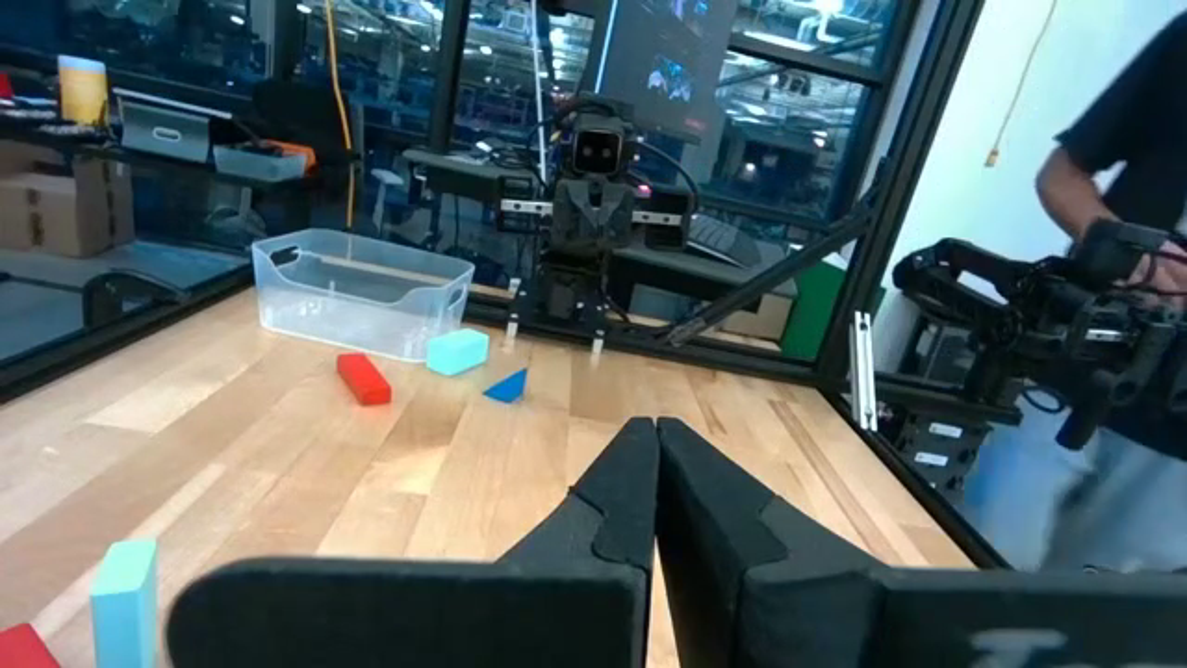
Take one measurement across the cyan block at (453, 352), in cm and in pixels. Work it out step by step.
True span: about 6.8 cm
Opposite edges: (426, 362), (488, 341)
Apparent span = sqrt((488 - 426)^2 + (362 - 341)^2) = 65 px
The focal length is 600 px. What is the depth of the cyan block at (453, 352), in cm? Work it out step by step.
Distance from the camera = focal length * true span / apparent span = 600 * 6.8 / 65 = 62.8 cm
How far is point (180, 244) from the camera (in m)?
3.406
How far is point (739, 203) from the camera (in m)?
3.519
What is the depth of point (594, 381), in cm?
65.7
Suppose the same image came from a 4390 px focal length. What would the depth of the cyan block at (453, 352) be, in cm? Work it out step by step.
Distance from the camera = focal length * true span / apparent span = 4390 * 6.8 / 65 = 459.3 cm
